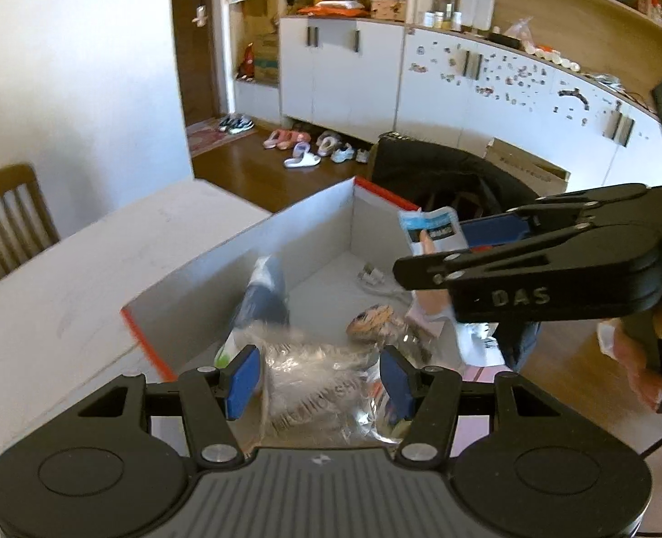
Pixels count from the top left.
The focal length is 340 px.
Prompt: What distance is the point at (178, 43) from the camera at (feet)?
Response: 7.1 ft

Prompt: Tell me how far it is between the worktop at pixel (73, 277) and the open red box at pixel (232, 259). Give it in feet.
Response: 1.0 ft

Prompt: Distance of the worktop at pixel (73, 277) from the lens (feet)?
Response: 1.3 ft

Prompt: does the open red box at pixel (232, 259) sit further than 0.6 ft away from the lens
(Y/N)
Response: Y

